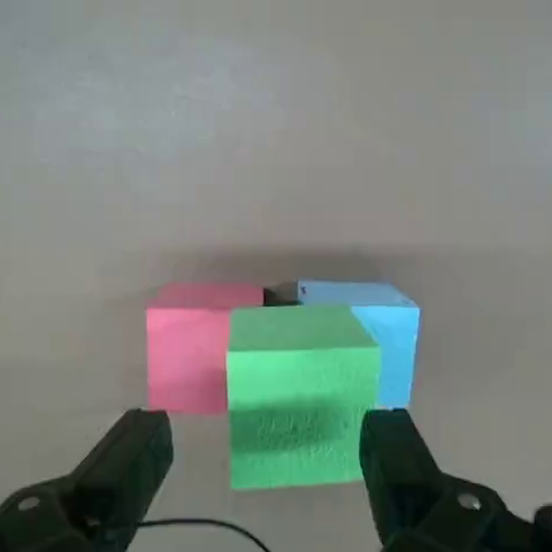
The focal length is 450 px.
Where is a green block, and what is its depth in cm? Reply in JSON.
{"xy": [303, 362], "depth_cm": 17.1}
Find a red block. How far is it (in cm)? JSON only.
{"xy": [188, 316], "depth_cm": 22.9}
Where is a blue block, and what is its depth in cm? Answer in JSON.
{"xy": [384, 311], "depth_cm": 23.7}
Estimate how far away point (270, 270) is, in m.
0.285
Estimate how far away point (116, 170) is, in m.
0.264
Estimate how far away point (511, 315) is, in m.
0.308
